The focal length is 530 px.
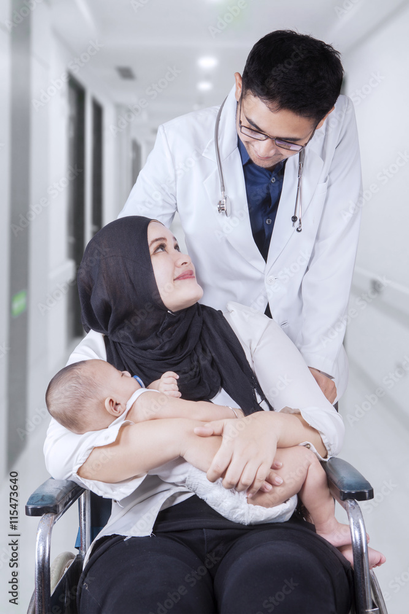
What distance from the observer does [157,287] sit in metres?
1.36

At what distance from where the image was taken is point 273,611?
946mm

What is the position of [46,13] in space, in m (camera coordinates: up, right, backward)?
(2.25, -1.21, -4.04)

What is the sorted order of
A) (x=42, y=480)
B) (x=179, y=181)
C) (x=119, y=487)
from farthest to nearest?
1. (x=42, y=480)
2. (x=179, y=181)
3. (x=119, y=487)

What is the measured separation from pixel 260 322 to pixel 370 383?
3.44 metres

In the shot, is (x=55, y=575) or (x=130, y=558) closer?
(x=130, y=558)

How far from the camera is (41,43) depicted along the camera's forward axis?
393 cm

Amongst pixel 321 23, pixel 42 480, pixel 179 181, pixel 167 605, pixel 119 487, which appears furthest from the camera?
pixel 321 23

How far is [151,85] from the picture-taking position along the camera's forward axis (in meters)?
7.15

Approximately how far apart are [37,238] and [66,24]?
78.9 inches

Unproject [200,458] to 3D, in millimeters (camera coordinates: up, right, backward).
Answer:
(-327, -9, -1136)

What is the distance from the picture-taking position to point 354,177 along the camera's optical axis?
1834 mm

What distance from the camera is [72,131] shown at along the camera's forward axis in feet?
19.0

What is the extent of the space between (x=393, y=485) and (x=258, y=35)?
13.8 ft

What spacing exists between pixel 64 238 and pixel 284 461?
4.32 m

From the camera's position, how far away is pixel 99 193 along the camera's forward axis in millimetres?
7348

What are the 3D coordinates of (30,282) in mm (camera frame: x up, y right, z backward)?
(181, -1262, -3830)

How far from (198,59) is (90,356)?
514cm

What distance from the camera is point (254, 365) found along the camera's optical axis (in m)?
1.42

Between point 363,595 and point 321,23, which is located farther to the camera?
point 321,23

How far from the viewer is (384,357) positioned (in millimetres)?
4344

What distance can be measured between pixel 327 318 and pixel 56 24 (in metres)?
4.09
